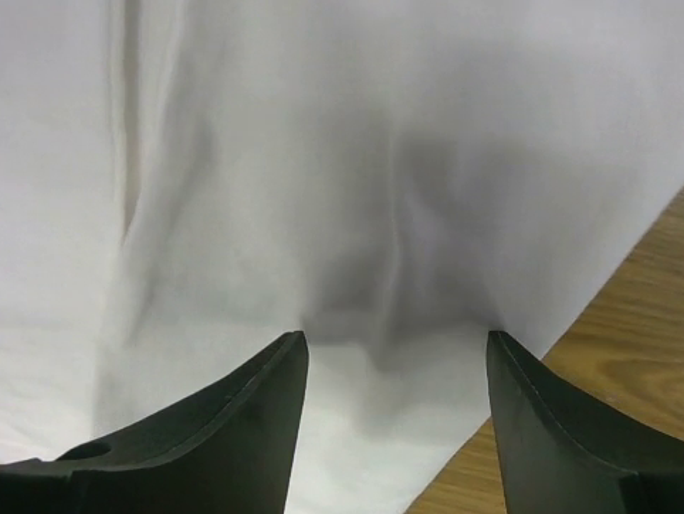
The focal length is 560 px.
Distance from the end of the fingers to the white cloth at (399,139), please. 5.8 centimeters
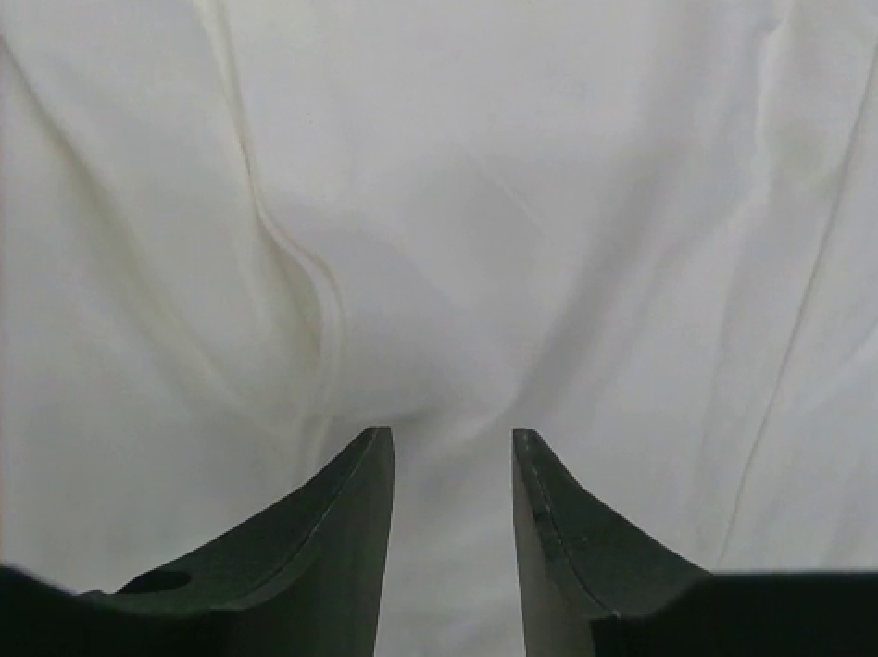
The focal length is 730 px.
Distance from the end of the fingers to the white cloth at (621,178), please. 9.7 centimeters
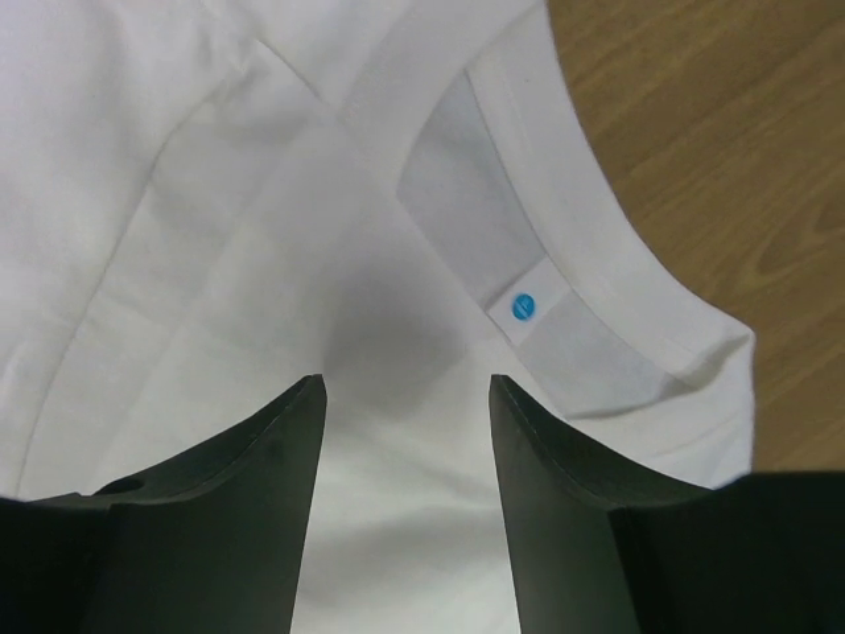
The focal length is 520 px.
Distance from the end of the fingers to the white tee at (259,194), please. 6.9 centimeters
